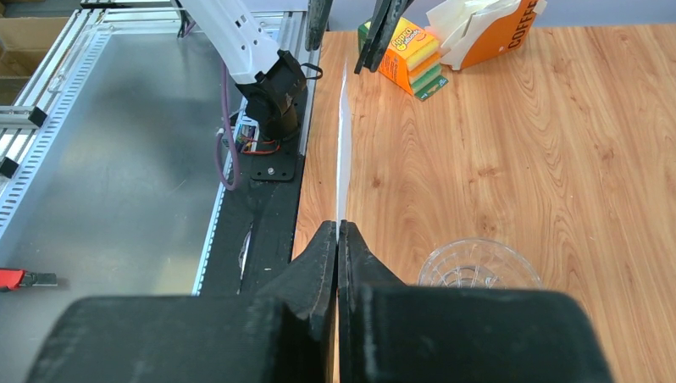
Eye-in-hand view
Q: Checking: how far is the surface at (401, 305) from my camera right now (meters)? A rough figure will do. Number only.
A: 0.03
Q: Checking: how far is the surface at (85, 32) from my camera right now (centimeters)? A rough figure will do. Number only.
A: 79
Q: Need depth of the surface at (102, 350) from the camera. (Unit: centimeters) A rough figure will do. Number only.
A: 3
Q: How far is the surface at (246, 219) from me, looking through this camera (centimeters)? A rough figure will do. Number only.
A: 54
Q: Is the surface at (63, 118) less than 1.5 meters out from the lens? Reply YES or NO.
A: YES
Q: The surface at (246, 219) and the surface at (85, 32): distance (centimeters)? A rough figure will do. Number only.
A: 63
